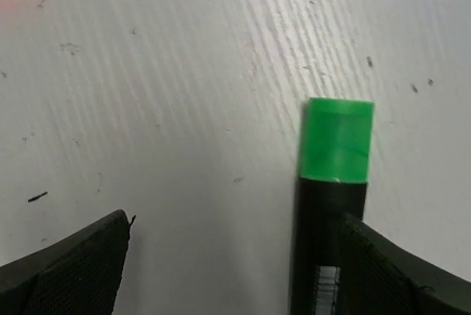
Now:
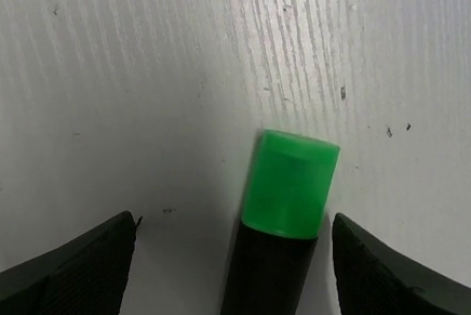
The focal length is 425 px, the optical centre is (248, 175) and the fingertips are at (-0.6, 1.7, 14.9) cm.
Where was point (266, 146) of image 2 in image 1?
[313, 109]
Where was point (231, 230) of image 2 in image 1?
[294, 189]
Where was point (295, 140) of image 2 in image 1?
[336, 101]
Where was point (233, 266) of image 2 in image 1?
[300, 216]
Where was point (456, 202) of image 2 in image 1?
out of view
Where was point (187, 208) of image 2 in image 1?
[254, 175]
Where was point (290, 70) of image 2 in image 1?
[322, 50]
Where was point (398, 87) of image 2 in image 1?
[415, 50]
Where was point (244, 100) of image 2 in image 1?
[289, 79]
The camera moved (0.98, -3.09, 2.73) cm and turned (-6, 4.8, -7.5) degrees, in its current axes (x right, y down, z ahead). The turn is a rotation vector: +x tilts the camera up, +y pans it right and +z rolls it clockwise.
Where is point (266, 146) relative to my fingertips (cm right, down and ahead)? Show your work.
Same point in image 1: (313, 109)
Lens distortion: small
With the camera's turn undone = (313, 109) rotated by (6, -4.8, 7.5) degrees = (289, 70)
Parallax in y = 70 − 146 = -76 px
Pixels from centre = 70 − 175 = -105 px
Depth = (focal length × move down − pixels from centre × move ahead) ÷ parallax = (425 × (-3.09) − (-105) × 2.73) ÷ (-76) = (-1313.25 − (-286.65)) ÷ (-76) = -1026.6 ÷ (-76) = 13.5 cm
Right of the camera = (x − centre x) × depth ÷ focal length = (266 − 248) × 13.5 ÷ 425 = 0.6 cm
Down from the camera = (y − centre y) × depth ÷ focal length = (146 − 175) × 13.5 ÷ 425 = -0.9 cm
From the fingertips = (right, down, depth) − fingertips = (0.6, -0.9, 13.5) − (-0.6, 1.7, 14.9) = (1.2, -2.6, -1.4) cm
Between the fingers? no
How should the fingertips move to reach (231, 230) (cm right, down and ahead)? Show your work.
Same point in image 1: (294, 189)
Lens distortion: small
With the camera's turn undone = (294, 189) rotated by (6, -4.8, 7.5) degrees = (259, 148)
Parallax in y = 148 − 230 = -82 px
Pixels from centre = 148 − 175 = -27 px
Depth = (focal length × move down − pixels from centre × move ahead) ÷ parallax = (425 × (-3.09) − (-27) × 2.73) ÷ (-82) = (-1313.25 − (-73.71)) ÷ (-82) = -1239.54 ÷ (-82) = 15.1 cm
Right of the camera = (x − centre x) × depth ÷ focal length = (231 − 248) × 15.1 ÷ 425 = -0.6 cm
Down from the camera = (y − centre y) × depth ÷ focal length = (230 − 175) × 15.1 ÷ 425 = 2.0 cm
From the fingertips = (right, down, depth) − fingertips = (-0.6, 2.0, 15.1) − (-0.6, 1.7, 14.9) = (0.0, 0.3, 0.2) cm
Between the fingers? yes
